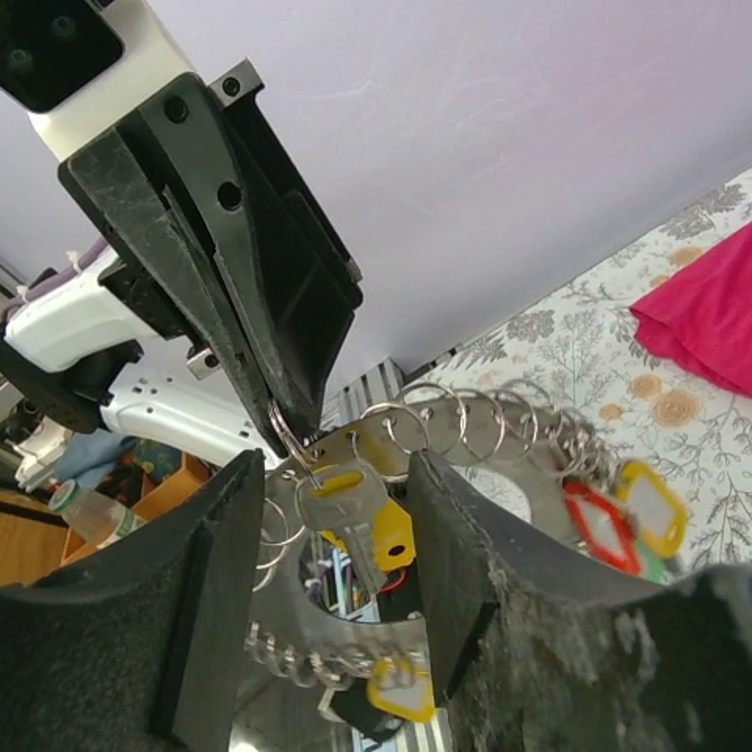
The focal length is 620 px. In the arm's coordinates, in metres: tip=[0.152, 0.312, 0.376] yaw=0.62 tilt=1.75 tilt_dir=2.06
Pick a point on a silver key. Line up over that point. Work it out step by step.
Silver key: at (340, 508)
Spot straight below the gripper: below the picture
Gap right in the picture: about -0.015 m
Gap up in the picture: about 0.007 m
Picture right, in the arm's axes = (cos(yaw), sin(yaw)) = (cos(0.62), sin(0.62)) = (0.814, 0.581)
Picture up, in the arm's axes = (-sin(yaw), cos(yaw)) = (-0.581, 0.814)
Move = gap right * picture right + gap up * picture up = -0.015 * (0.814, 0.581) + 0.007 * (-0.581, 0.814) = (-0.016, -0.003) m
Goal = tip + move = (0.152, 0.312) + (-0.016, -0.003) = (0.136, 0.309) m
Length of the move = sqrt((-0.016)^2 + (-0.003)^2) = 0.016 m
Lined up before the move (within 0.02 m)? 0.016 < 0.02, so yes
